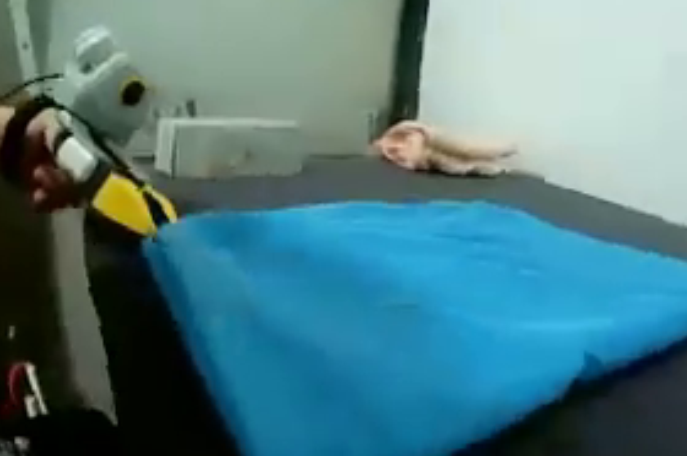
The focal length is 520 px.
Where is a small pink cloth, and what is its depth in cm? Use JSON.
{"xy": [418, 148], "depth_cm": 77.5}
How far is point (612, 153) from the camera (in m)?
0.737
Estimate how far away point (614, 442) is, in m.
0.173
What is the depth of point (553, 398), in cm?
19.8
